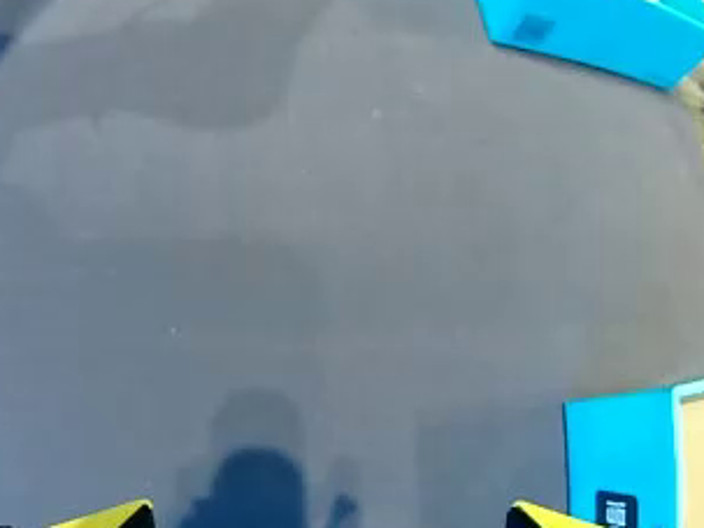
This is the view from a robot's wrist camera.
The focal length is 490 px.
Relative to the camera, point column 663, row 294 sits at a depth of 46.5 cm.
Seen from the camera, point column 491, row 473 lies at a depth of 37.4 cm.
Point column 572, row 491 is at a depth of 37.3 cm.
Point column 368, row 403 has a depth from the camera of 37.5 cm.
In this image, the depth of point column 465, row 268 is roughly 42.7 cm.
